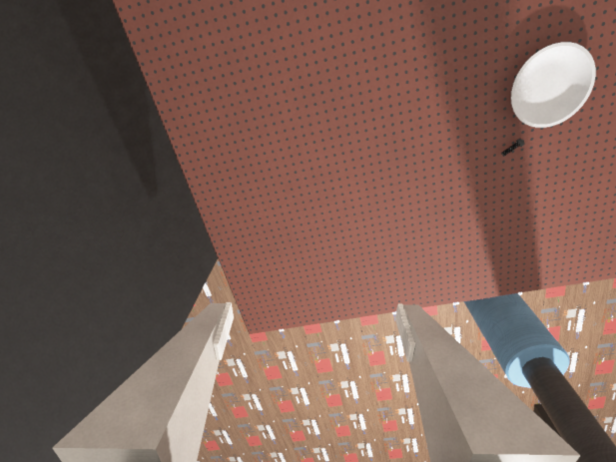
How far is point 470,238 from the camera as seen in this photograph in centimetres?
43.7

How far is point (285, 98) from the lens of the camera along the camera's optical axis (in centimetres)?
36.9

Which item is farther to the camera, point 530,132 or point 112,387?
point 112,387

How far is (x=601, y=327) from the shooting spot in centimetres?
125.4

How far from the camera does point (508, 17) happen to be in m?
0.33

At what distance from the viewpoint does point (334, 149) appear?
0.39 m

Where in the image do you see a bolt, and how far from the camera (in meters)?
[513,147], 0.377 meters

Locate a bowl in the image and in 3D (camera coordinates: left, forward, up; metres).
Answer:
(553, 85), at (-0.250, 0.350, 0.148)

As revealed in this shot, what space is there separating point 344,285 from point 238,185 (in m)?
0.20

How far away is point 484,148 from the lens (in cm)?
38.5

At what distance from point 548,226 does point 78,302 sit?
56.9cm

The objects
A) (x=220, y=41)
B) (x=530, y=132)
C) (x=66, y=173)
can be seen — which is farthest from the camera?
(x=66, y=173)

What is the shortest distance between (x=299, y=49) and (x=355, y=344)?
1187 millimetres

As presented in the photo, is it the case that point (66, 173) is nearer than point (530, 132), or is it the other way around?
point (530, 132)

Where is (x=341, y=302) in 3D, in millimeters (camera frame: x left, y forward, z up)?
(-49, 491, -103)

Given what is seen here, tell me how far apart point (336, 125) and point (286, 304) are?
26.0 centimetres

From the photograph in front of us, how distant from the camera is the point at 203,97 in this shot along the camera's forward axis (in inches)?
14.63

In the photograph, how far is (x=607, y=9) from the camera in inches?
12.71

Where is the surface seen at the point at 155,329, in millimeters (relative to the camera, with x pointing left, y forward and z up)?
(232, 523, -151)
